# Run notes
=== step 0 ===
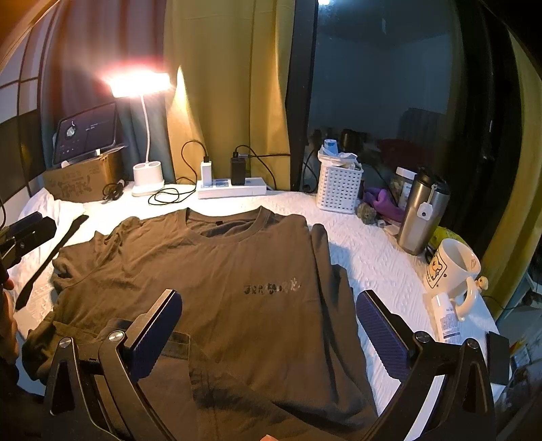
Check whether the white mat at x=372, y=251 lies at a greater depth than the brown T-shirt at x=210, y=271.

Yes.

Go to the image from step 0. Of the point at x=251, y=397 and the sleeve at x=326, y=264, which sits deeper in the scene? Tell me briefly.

I'd go with the sleeve at x=326, y=264.

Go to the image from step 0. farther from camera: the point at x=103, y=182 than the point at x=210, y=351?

Yes.

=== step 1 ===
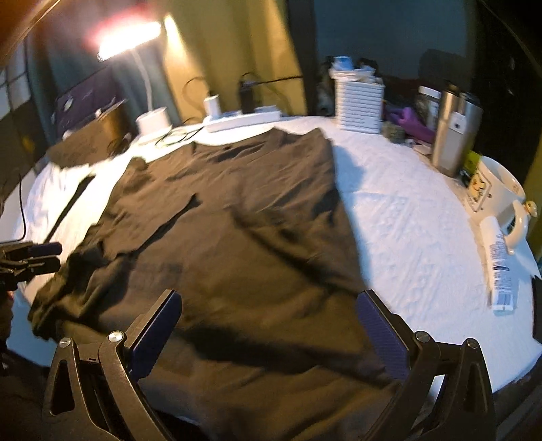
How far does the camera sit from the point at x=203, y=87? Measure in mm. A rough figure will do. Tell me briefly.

I'd estimate 414 mm.

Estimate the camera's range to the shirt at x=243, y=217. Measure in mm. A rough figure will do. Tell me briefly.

Close to 235 mm.

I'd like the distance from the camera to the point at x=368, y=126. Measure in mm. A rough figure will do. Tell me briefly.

Close to 375 mm.

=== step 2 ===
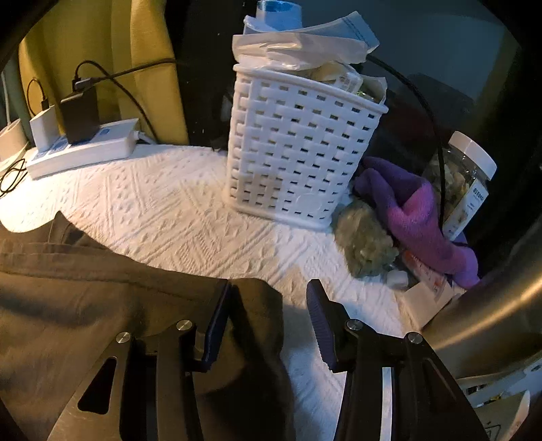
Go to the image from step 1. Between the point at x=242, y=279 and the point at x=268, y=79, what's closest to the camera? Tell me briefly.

Pretty sure it's the point at x=242, y=279.

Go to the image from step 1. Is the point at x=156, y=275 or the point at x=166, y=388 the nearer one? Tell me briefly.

The point at x=166, y=388 is closer.

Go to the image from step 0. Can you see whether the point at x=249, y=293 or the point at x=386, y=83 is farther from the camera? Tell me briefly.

It's the point at x=386, y=83.

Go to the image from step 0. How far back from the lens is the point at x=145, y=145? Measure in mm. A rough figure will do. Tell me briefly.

It's about 507 mm away.

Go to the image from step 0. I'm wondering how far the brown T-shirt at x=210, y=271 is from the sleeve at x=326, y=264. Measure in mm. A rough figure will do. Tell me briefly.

roughly 178 mm

